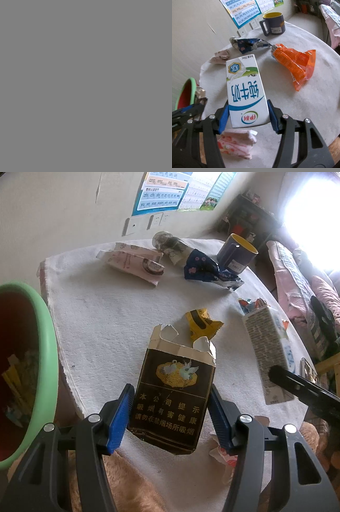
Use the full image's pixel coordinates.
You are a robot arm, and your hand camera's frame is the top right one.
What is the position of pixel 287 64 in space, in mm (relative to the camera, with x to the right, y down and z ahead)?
(71, -41, 164)

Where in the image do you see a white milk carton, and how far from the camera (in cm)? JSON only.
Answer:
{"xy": [245, 90], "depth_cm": 10.2}

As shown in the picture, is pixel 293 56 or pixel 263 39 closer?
pixel 293 56

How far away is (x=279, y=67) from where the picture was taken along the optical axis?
20.7cm

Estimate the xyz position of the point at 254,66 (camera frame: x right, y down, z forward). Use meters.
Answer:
(-0.001, -0.026, 0.117)

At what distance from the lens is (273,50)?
0.561 feet

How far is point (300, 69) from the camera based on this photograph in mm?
153

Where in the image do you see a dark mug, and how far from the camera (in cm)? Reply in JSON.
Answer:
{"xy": [274, 23], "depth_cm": 22.8}

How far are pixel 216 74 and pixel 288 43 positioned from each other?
292mm

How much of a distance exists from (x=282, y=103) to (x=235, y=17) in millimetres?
701

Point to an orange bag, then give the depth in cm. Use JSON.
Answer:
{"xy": [294, 62], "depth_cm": 16.1}

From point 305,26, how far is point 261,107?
154.7cm

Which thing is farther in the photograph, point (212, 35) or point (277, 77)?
point (212, 35)

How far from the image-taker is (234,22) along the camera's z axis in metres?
0.49

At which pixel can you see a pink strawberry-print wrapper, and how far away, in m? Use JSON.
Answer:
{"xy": [236, 143], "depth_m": 0.127}

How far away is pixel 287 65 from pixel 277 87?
0.185ft

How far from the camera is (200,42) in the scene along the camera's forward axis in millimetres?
391

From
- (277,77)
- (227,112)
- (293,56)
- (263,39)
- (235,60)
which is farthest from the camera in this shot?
(263,39)

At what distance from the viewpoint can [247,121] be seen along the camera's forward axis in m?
0.09

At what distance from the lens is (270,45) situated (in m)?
0.24

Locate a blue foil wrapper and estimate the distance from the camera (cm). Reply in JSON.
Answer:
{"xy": [248, 44], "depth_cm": 24.3}

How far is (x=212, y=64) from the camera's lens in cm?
32.5
